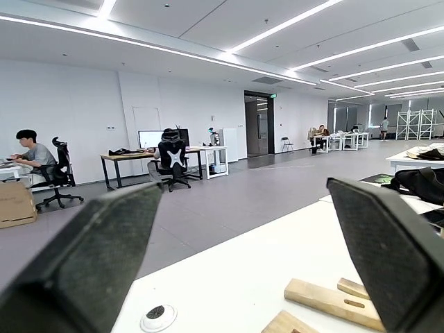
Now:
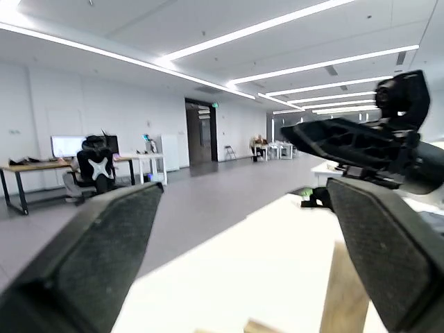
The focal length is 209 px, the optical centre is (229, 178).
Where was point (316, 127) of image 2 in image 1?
moved
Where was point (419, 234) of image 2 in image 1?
on the gripper
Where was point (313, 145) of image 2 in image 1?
moved
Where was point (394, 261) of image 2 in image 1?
on the gripper
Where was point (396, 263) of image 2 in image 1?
on the gripper
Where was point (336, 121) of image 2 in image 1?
moved
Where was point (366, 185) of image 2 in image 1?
on the gripper
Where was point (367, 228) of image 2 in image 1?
on the gripper
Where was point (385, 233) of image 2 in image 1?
on the gripper
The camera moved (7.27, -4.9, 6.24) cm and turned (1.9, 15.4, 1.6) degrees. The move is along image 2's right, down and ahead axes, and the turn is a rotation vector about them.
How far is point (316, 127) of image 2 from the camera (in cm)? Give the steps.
Same point in image 1: it moved, so can't triangulate
Depth by eye: about 17.0 cm
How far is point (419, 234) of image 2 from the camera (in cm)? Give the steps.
Same point in image 1: it moves with the camera, so can't triangulate
Depth by eye: about 5.3 cm
